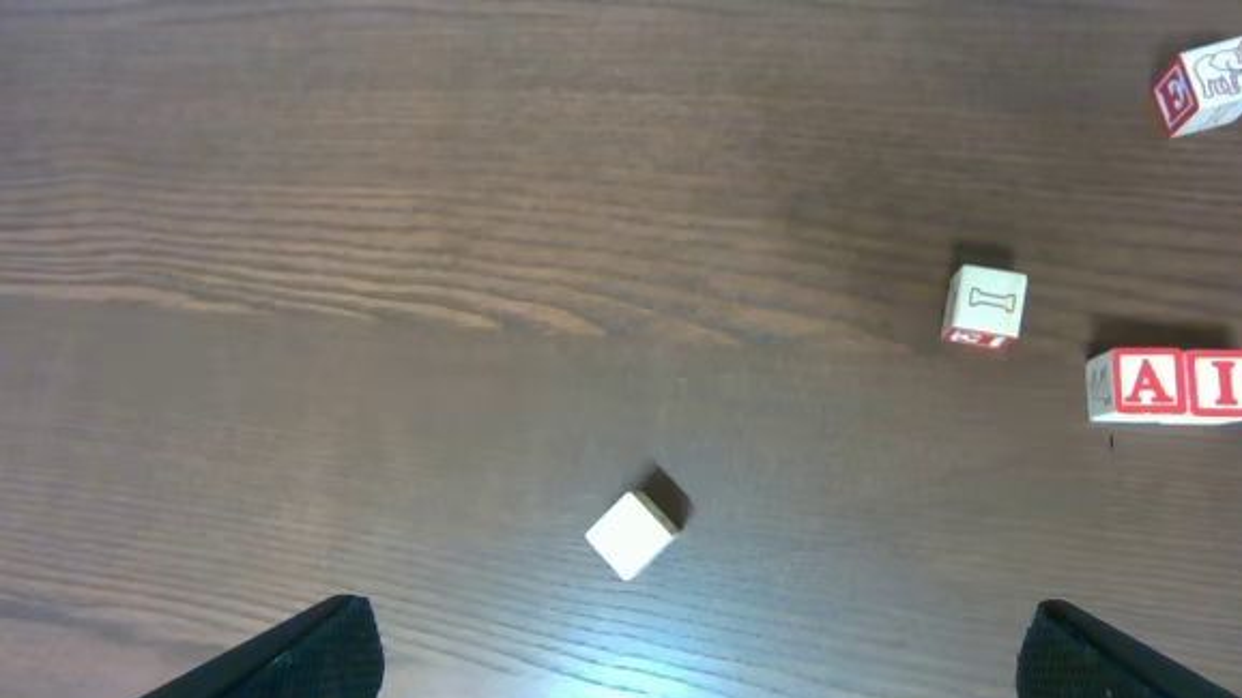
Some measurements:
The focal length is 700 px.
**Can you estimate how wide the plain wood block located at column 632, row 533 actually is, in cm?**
About 3.4 centimetres.

